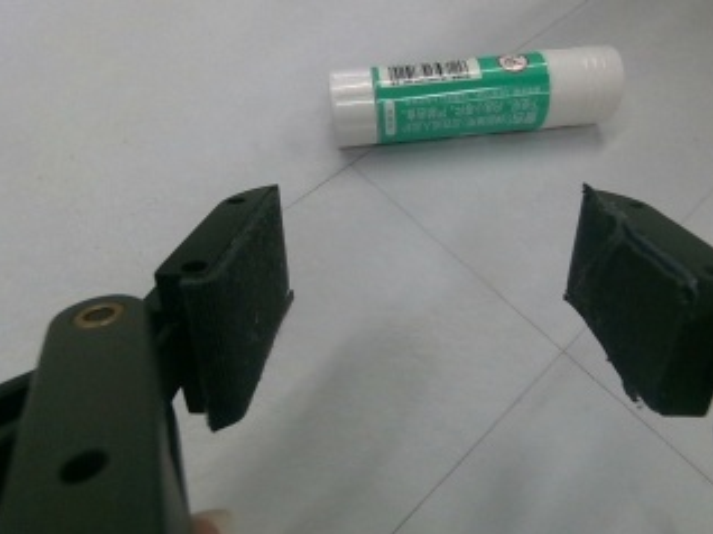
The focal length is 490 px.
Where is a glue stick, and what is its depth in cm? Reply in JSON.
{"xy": [543, 88], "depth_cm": 15.6}
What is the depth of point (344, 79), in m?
0.155
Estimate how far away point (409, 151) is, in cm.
17.2
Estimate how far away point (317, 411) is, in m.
0.129
